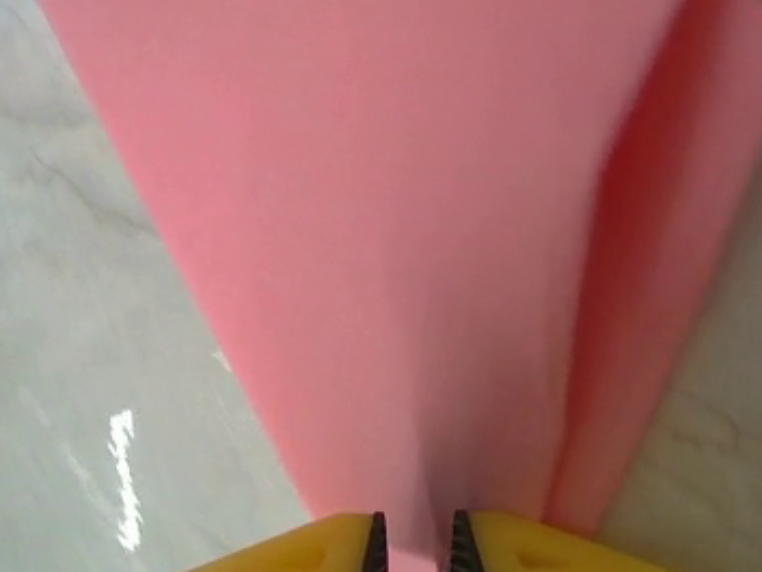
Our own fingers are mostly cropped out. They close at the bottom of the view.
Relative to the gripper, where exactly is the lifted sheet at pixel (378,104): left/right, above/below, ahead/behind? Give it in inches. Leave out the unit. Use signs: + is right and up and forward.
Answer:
(-0.2, +1.9, +0.5)
